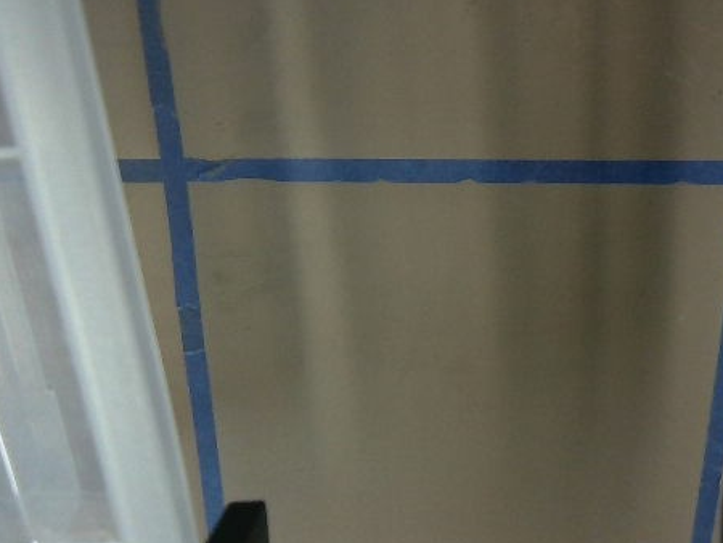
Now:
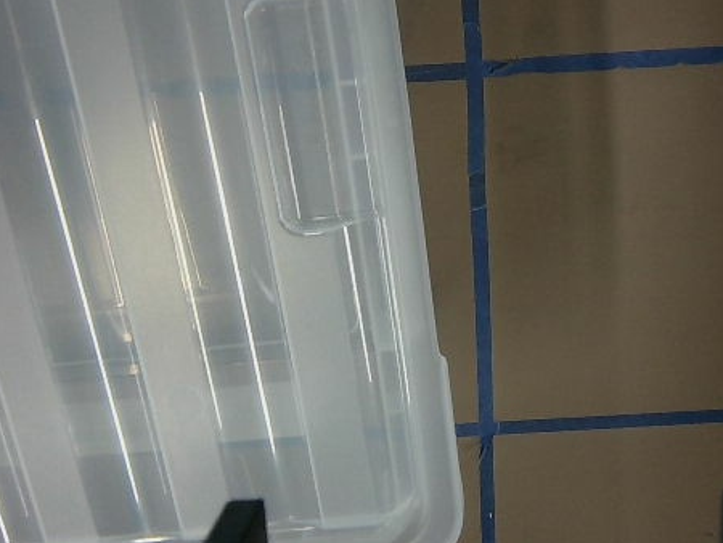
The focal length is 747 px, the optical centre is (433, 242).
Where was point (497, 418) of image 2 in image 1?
out of view
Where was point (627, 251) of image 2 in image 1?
[402, 419]
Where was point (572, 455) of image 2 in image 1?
out of view
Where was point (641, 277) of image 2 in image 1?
[423, 452]
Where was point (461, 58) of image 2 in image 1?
[154, 153]
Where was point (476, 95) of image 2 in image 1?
[178, 205]
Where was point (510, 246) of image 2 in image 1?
[241, 403]
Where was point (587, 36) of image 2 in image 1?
[331, 133]
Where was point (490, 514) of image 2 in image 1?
out of view
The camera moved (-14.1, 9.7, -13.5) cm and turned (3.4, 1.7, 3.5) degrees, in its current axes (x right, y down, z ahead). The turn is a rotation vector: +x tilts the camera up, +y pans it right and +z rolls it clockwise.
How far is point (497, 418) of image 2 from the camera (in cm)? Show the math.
Match in image 1: out of view, so can't triangulate
Depth ≈ 50.3 cm
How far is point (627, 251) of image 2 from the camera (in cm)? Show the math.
Match in image 1: (402, 419)
Lens distortion: small
Corrected for the turn = (402, 419) rotated by (-3.4, -1.7, -3.5) degrees = (392, 469)
Parallax in x = 392 - 627 = -235 px
Pixels from centre = 392 - 433 = -41 px
Depth = (focal length · move right - pixels from centre · move ahead) / parallax = (747 · (-14.1) - (-41) · (-13.5)) / (-235) = (-10532.7 - 553.5) / (-235) = -11086.2 / (-235) = 47.2 cm
